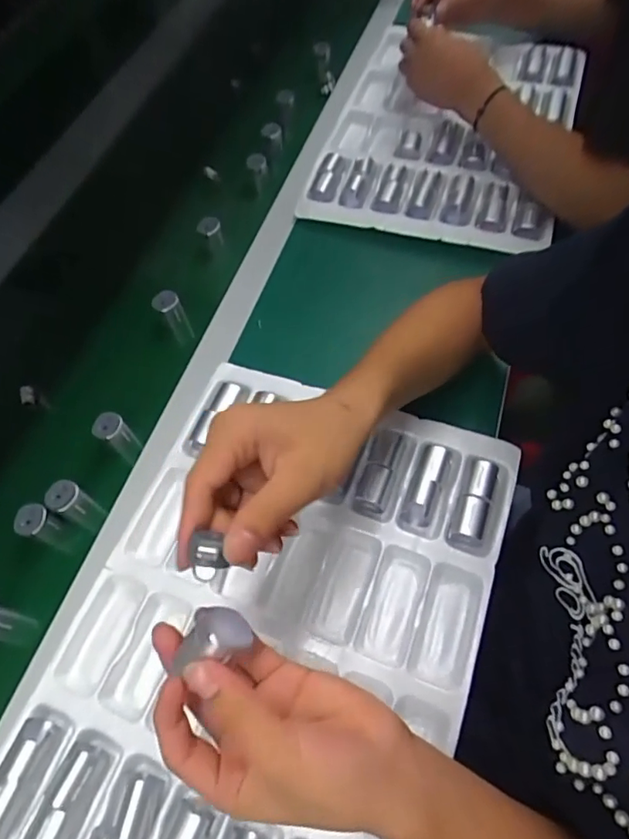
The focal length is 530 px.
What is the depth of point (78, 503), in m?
0.504
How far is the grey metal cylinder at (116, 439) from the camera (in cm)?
55.6
